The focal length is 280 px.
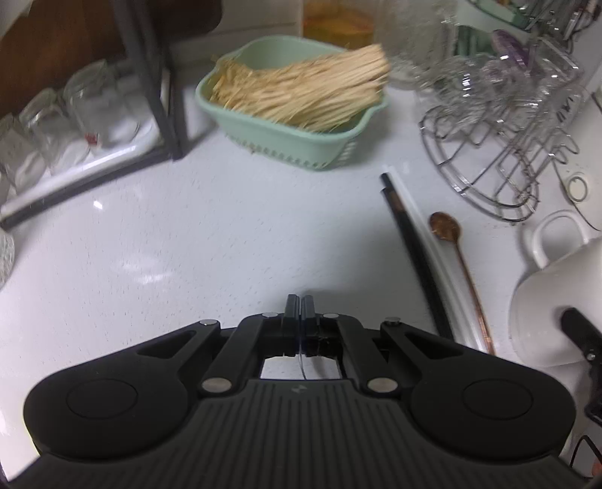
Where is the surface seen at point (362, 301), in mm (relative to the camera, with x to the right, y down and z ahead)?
(43, 44, 189)

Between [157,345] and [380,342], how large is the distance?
2.86 inches

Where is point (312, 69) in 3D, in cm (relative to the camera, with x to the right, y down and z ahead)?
(0.9, -12.8, 18.8)

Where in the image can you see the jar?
(546, 301)

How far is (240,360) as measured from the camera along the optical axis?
70 millimetres

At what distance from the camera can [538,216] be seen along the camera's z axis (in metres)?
0.234

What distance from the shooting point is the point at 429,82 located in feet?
0.722

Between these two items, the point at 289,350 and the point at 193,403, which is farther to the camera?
the point at 289,350

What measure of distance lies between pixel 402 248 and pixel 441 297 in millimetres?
49

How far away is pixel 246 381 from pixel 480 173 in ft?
0.967

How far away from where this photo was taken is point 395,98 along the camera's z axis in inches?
11.44

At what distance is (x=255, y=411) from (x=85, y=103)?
276 mm

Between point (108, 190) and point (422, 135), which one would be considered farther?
point (422, 135)

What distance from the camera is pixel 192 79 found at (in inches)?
11.34

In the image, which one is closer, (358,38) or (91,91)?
(91,91)

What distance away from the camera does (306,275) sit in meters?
0.195

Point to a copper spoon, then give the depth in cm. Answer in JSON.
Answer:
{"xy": [446, 228], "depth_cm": 21.7}

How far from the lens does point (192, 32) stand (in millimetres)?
194

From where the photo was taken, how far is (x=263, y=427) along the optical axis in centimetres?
4.6
